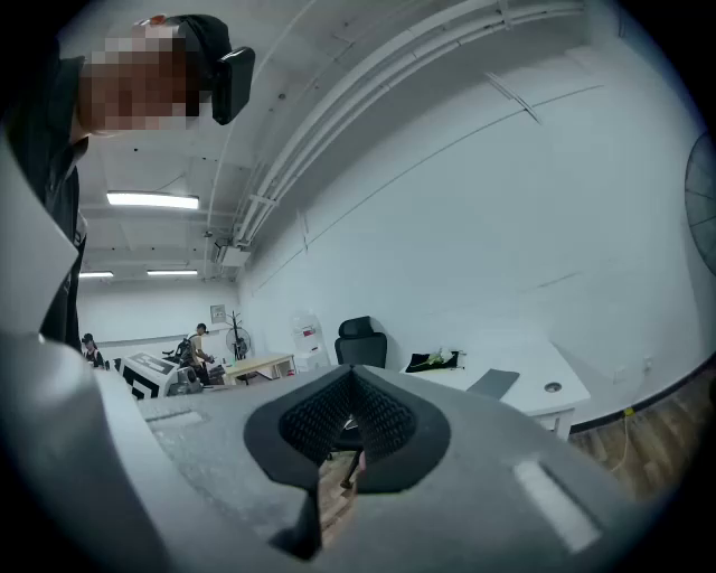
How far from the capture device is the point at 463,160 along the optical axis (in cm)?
88.9

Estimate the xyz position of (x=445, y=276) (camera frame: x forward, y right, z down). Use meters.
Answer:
(1.045, 0.614, -0.037)

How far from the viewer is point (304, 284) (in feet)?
7.109

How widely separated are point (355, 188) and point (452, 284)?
4.116 feet

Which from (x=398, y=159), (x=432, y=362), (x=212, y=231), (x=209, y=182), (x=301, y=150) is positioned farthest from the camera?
(x=212, y=231)

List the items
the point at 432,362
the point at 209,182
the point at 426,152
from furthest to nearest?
the point at 209,182, the point at 426,152, the point at 432,362

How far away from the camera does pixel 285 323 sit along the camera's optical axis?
260.1 cm

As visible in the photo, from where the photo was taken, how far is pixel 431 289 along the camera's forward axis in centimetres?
111.4

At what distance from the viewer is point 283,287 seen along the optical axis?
259.4cm

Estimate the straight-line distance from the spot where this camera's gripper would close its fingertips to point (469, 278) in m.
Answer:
1.114

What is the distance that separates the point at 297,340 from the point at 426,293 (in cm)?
152.1

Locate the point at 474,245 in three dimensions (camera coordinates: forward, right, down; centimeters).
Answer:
(91.0, 75.5, -23.0)

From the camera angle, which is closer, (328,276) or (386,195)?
(386,195)

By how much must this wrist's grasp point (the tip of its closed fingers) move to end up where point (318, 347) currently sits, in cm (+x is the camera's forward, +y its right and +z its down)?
(184.4, -42.1, 73.4)

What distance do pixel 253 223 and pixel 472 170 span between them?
9.150ft

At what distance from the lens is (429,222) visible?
110.2cm

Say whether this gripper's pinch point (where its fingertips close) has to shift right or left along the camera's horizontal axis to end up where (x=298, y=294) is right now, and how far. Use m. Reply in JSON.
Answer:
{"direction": "left", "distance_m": 0.767}

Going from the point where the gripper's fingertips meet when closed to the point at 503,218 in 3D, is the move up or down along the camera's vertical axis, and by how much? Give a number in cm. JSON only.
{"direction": "up", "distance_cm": 43.4}

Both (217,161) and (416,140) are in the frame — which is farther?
(217,161)

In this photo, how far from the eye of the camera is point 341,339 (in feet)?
5.045

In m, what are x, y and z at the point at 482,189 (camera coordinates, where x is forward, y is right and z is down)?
(0.841, 0.820, -0.590)

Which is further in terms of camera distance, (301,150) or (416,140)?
(301,150)

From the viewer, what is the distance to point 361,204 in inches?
58.95

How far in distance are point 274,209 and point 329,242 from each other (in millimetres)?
1843

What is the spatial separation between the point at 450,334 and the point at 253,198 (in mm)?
2427

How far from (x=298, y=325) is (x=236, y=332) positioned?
244.5 centimetres

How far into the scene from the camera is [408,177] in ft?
3.851
